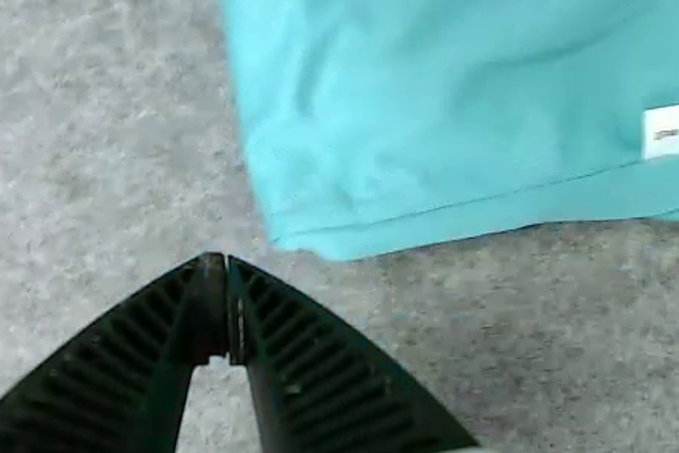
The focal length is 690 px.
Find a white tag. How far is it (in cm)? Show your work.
Location: (663, 123)
Opposite edges: (666, 107), (666, 155)
Apparent size = 155 − 107 = 48 px
Real size ≈ 1.6 cm
Depth = focal length × real size ÷ apparent size = 690 × 1.6 ÷ 48 = 23.0 cm
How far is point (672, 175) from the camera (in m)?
0.224
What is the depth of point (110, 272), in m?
0.239
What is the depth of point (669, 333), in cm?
24.5
